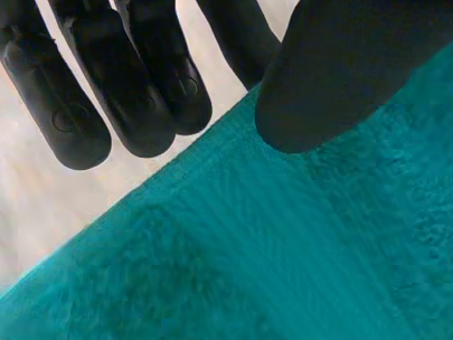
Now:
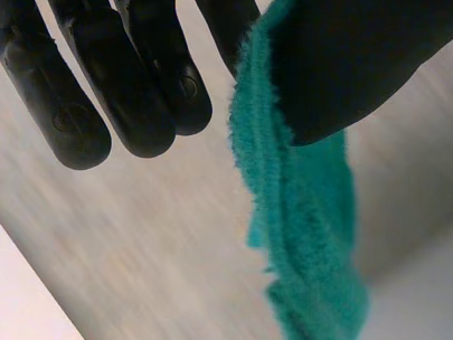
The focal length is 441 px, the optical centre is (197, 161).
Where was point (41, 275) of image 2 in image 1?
out of view
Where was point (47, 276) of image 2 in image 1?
out of view
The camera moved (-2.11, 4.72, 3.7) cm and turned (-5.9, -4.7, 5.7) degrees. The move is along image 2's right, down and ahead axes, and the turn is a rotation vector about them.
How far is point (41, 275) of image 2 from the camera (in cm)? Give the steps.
Same point in image 1: out of view, so can't triangulate
Depth by eye ≈ 59.7 cm
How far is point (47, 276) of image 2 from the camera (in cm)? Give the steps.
Same point in image 1: out of view, so can't triangulate
Depth by eye ≈ 59.7 cm
